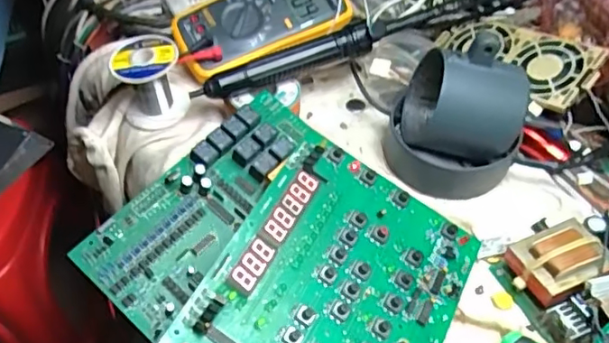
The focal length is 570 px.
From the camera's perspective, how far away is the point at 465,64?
464 mm

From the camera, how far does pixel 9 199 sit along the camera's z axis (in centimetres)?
74.2

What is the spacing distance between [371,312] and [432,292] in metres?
0.05

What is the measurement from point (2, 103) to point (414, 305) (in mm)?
750

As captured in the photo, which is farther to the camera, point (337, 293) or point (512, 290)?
point (512, 290)

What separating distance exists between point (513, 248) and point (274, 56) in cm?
25.4

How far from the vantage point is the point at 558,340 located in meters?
0.43

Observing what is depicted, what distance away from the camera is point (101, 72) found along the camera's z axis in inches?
23.22

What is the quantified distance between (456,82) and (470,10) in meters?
0.16

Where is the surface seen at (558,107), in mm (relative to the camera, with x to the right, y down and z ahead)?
(207, -52, 519)

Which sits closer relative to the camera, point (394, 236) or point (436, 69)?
point (394, 236)

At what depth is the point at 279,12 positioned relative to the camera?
59.5 cm

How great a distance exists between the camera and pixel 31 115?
35.03 inches

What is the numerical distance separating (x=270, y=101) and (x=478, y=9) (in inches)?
9.01

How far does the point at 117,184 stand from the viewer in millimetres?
559

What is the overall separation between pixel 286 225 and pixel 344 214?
51mm

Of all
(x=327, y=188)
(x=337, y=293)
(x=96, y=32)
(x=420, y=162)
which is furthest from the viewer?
(x=96, y=32)

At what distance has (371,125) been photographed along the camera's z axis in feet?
1.85

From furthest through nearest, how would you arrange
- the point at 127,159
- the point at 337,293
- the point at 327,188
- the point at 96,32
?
the point at 96,32, the point at 127,159, the point at 327,188, the point at 337,293

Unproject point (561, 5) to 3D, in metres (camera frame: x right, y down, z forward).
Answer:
(0.222, -0.144, 0.554)

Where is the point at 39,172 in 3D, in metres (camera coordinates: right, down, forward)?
(-0.377, 0.001, 0.772)

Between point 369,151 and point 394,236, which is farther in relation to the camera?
point 369,151

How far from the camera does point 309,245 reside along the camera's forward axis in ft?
1.33
